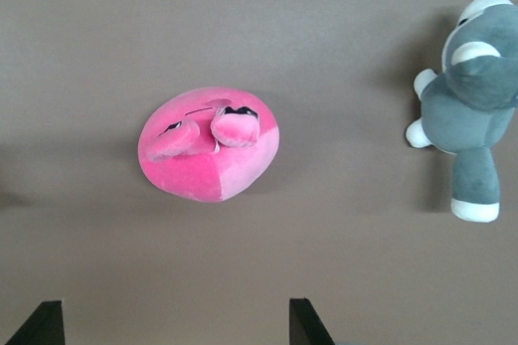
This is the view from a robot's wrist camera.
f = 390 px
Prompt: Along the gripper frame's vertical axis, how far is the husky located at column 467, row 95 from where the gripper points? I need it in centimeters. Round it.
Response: up 11 cm

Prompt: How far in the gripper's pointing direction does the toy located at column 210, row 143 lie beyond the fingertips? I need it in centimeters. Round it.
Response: 27 cm

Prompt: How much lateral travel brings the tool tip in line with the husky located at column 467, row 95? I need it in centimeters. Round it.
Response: right 32 cm

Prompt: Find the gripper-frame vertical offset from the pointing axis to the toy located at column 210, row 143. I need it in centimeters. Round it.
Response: up 5 cm

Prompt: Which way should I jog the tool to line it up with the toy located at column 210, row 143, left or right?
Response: right

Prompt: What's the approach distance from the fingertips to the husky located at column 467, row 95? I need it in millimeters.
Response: 290 mm

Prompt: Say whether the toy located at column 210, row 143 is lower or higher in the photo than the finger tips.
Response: higher

